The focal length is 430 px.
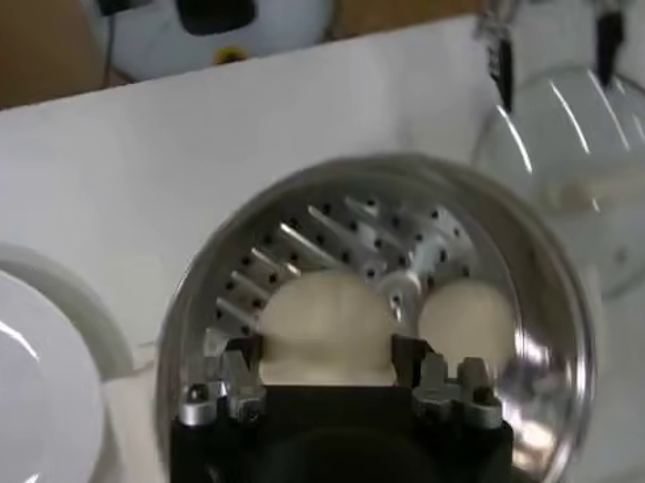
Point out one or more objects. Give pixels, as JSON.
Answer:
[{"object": "steamed baozi", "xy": [327, 326]}]

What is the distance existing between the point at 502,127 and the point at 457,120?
0.056 m

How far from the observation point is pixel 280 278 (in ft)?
1.093

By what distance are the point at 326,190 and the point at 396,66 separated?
0.240 metres

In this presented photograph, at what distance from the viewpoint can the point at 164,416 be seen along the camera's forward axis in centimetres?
26.1

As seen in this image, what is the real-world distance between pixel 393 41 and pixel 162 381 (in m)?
0.429

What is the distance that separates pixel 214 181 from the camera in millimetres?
459

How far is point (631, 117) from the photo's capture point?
541 millimetres

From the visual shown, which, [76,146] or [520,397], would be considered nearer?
[520,397]

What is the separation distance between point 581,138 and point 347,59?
30.1 centimetres

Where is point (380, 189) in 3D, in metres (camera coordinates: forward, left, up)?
(0.340, -0.045, 0.041)

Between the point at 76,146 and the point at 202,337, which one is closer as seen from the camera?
the point at 202,337

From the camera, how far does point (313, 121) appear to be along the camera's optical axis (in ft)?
1.562

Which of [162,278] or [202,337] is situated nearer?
[202,337]

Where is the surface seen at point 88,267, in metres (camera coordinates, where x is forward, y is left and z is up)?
(0.439, 0.245, -0.027)

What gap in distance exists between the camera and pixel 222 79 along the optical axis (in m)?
0.457

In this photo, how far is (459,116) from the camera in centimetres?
50.7

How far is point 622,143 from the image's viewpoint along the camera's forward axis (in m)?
0.541
